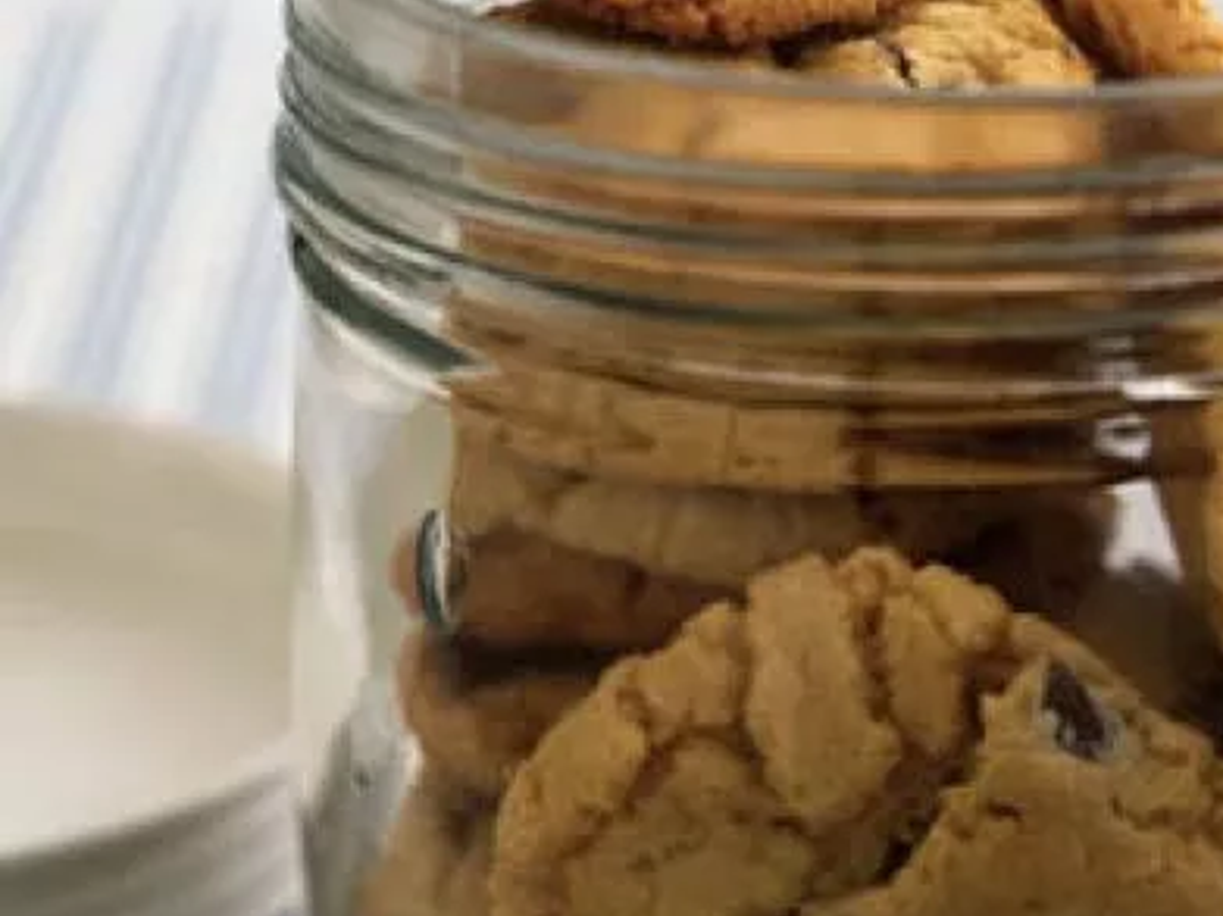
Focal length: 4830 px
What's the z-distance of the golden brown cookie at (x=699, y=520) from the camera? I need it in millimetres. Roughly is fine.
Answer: 503 millimeters
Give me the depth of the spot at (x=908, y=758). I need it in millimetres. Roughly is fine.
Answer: 496 millimeters
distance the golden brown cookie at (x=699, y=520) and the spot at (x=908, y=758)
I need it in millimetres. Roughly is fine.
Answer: 34 millimeters
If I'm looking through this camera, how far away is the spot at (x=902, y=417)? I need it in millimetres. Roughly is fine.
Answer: 493 millimeters
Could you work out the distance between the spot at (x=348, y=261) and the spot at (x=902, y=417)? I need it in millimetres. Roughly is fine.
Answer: 73 millimeters
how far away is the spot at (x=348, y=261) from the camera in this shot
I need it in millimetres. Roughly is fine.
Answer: 529 millimeters
